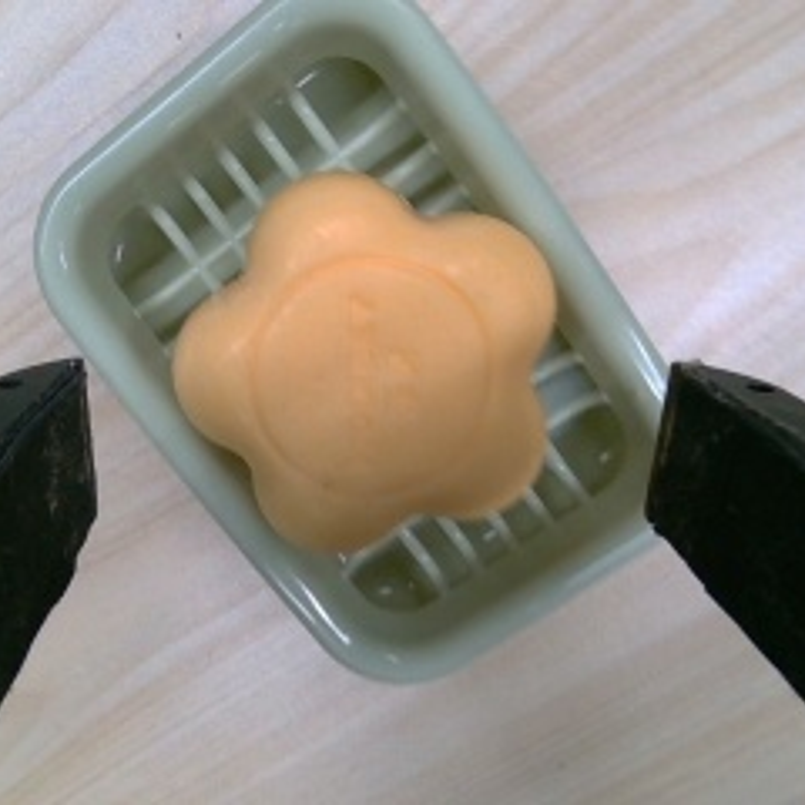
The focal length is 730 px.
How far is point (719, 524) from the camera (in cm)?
8.8
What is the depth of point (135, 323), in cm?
14.0
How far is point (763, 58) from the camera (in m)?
0.149
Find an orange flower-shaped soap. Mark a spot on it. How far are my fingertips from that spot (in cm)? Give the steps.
Where the fingertips would meet: at (390, 415), depth ≈ 11.2 cm
Orange flower-shaped soap: at (370, 357), depth ≈ 11.4 cm
Ahead = object depth − fingertip depth = 11.4 − 11.2 = 0.2 cm
Right of the fingertips ≈ -0.3 cm
Down from the fingertips ≈ -0.9 cm
Straight-line distance = √(ahead² + right² + down²) = √(0.2² + (-0.3)² + (-0.9)²) = 1.0 cm
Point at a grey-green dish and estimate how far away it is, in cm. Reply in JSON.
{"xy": [122, 202], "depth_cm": 13.5}
